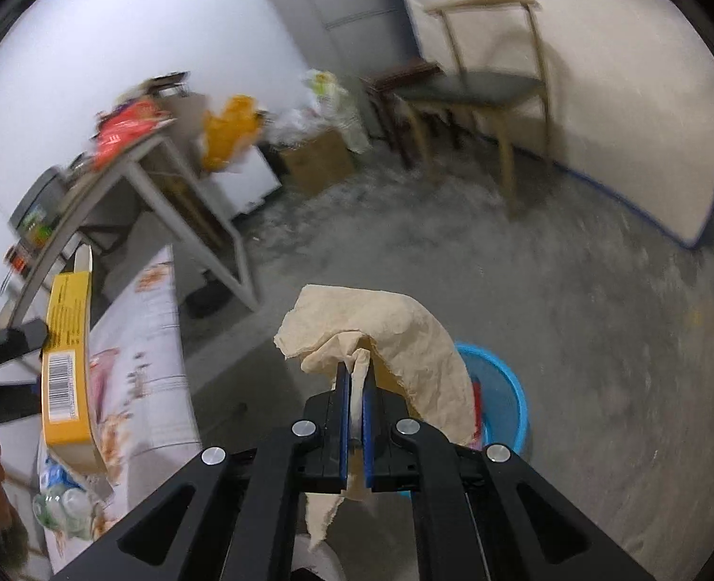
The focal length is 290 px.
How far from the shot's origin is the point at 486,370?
16.15 inches

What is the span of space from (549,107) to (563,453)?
3.228ft

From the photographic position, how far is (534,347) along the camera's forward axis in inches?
22.43

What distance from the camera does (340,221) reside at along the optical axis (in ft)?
3.743

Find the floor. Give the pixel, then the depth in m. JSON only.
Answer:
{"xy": [569, 290], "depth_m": 0.608}

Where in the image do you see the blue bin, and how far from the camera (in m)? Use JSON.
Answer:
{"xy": [510, 390], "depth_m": 0.374}

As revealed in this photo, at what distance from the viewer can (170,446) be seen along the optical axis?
217mm

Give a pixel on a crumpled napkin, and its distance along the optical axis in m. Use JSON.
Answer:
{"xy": [394, 347], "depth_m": 0.123}

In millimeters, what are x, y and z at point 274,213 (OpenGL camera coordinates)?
(-417, 393, -1413)

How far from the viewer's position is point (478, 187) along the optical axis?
97.3 cm

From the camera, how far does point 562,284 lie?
62.6 cm

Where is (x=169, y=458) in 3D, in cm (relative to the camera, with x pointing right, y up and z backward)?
(-18.2, -16.1, -20.5)

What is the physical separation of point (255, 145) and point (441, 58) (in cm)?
106.8

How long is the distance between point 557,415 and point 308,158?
1294 millimetres

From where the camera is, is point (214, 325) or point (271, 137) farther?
point (271, 137)

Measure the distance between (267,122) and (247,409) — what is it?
4.884ft

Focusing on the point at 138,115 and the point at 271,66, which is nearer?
the point at 138,115

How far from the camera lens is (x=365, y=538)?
44.7 cm

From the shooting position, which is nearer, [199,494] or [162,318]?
[199,494]

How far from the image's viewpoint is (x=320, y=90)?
1.346 metres
